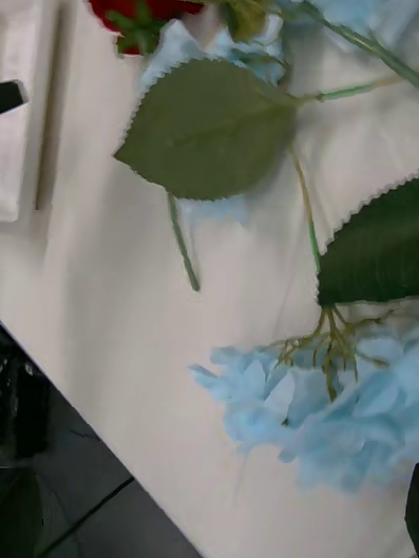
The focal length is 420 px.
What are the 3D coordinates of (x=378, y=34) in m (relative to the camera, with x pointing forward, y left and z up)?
(0.244, -0.102, 0.148)

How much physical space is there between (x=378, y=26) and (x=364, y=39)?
1.3 cm

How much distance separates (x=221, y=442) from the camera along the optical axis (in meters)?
0.352

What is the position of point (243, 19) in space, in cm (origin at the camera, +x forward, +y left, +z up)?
(27.2, -2.2, 17.3)

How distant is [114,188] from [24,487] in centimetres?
41.8

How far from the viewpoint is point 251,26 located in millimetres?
269

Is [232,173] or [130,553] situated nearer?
[232,173]

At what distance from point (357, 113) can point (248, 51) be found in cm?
8.3

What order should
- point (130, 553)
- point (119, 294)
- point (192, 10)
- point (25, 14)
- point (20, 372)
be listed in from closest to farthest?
point (192, 10)
point (119, 294)
point (25, 14)
point (130, 553)
point (20, 372)

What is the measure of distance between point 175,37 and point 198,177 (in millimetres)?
100

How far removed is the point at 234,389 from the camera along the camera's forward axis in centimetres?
24.5

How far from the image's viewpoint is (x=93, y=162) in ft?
1.694

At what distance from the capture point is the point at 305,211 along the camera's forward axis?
0.289 meters

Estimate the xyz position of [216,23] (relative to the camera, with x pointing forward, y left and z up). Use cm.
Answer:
(35.4, -0.6, 22.2)

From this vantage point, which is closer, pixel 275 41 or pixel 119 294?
pixel 275 41

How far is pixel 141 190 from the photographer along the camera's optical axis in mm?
437

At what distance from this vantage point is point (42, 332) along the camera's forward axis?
0.635 m

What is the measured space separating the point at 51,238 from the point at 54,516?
2.300 meters

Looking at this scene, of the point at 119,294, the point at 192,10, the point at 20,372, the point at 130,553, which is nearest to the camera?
the point at 192,10

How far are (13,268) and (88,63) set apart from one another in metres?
0.379

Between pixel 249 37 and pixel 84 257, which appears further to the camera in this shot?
pixel 84 257

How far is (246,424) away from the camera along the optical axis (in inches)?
9.54

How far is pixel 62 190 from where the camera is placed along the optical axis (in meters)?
0.581
